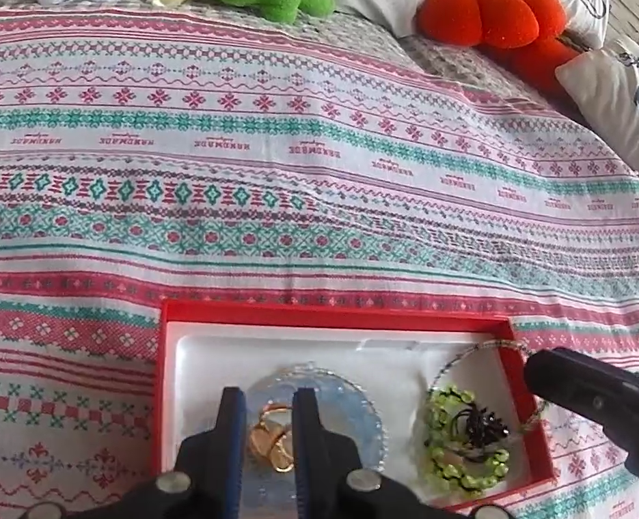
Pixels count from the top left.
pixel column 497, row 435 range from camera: 17.5 cm
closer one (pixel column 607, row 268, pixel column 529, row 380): pixel column 529, row 380
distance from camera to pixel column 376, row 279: 25.9 cm
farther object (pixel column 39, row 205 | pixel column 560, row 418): pixel column 560, row 418
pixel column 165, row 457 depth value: 13.0 cm
